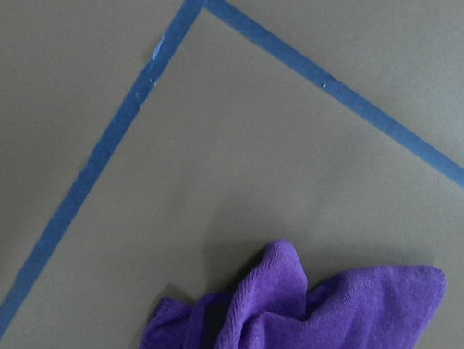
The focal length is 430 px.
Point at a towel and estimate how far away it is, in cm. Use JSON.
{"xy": [271, 336], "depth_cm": 21.0}
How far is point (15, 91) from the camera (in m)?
0.217
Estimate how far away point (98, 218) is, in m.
0.231
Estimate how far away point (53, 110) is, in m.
0.221
